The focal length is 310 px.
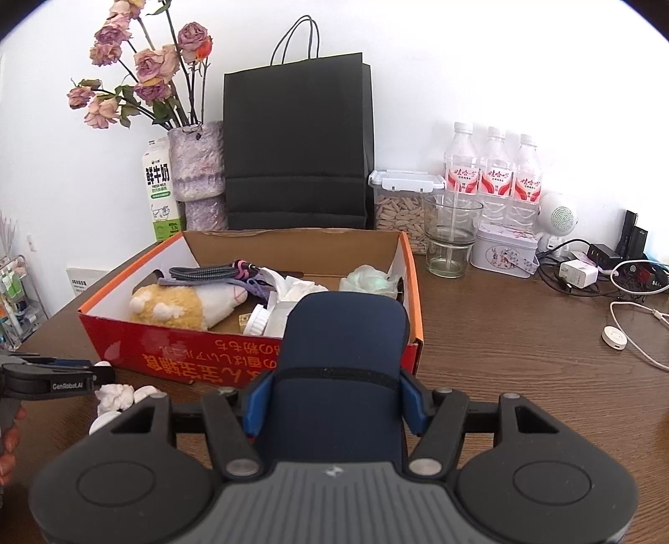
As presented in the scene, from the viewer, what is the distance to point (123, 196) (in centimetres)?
69.7

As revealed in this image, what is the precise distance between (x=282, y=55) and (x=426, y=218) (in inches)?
16.46

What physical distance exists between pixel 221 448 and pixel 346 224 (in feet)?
1.502

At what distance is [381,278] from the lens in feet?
0.949

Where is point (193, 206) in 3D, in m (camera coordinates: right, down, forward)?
(-0.278, -0.187, 0.542)

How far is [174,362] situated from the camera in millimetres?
241

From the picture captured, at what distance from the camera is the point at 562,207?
419 millimetres

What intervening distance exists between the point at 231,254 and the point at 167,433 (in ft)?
1.307

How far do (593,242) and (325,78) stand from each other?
609 mm

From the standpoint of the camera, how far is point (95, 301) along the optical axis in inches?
10.27

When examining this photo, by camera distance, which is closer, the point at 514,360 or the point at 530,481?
the point at 530,481

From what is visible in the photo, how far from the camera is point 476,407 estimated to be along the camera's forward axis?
86 millimetres

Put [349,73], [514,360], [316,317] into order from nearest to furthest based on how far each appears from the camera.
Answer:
1. [316,317]
2. [514,360]
3. [349,73]

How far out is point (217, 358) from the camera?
227mm

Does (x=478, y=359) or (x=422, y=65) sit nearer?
(x=478, y=359)

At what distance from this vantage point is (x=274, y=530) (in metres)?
0.039

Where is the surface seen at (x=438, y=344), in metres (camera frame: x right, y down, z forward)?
(0.105, 0.043, 0.305)

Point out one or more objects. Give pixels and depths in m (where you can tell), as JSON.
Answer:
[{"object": "round tin", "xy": [504, 251], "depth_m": 0.424}, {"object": "lidded jar", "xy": [404, 205], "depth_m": 0.457}, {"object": "dried flowers", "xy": [142, 71], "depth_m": 0.319}, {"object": "dark blue padded case", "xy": [339, 360], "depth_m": 0.121}, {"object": "clear glass", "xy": [452, 234]}]
